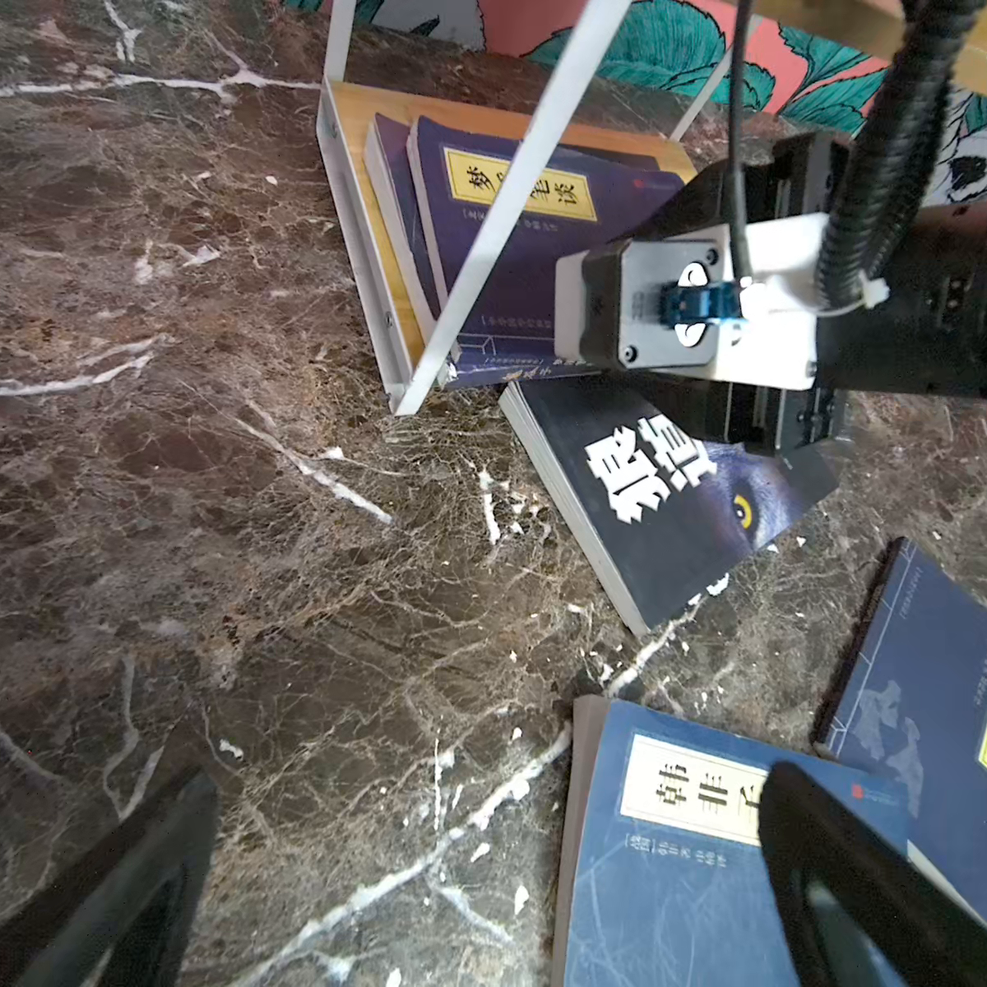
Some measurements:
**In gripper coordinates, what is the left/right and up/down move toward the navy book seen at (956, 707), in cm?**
Right 29.4 cm / down 18.3 cm

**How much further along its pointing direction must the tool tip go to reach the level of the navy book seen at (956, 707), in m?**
0.179 m

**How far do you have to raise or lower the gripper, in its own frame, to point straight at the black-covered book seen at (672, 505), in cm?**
Down 6.8 cm

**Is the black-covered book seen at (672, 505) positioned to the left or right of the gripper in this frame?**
Right

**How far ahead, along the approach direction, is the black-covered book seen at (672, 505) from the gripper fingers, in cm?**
21.5 cm

